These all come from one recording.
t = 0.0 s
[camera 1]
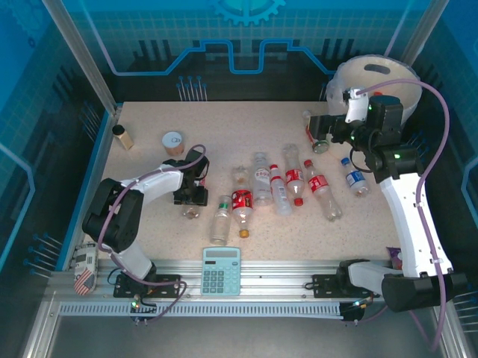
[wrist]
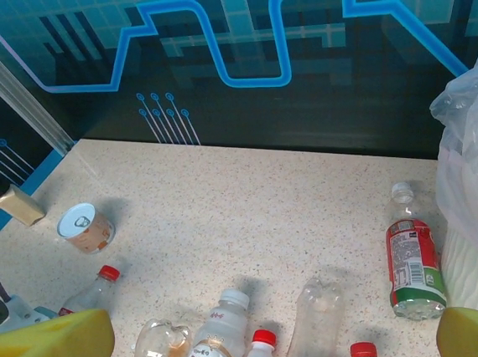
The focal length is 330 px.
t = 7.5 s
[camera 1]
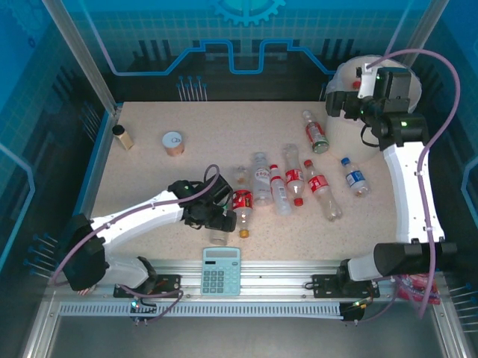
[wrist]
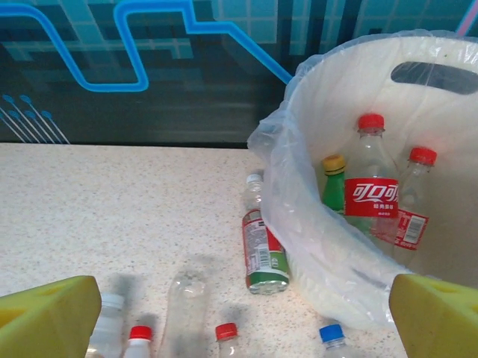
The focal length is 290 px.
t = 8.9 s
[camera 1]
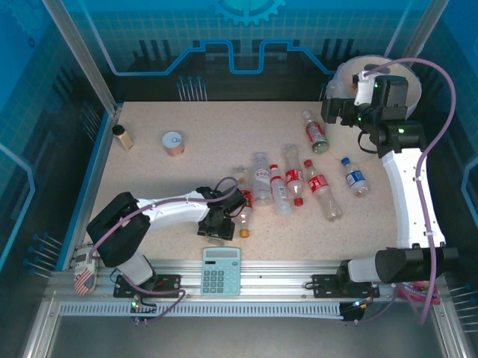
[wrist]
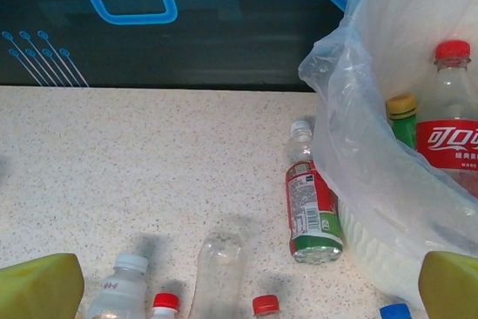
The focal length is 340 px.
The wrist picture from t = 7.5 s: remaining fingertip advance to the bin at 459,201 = 10.0 inches.
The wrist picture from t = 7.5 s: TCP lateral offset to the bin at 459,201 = 11.0 inches to the right.
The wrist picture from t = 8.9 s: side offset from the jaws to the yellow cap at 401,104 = 6.8 inches to the right.
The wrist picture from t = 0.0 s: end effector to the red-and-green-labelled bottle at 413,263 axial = 10.1 inches.
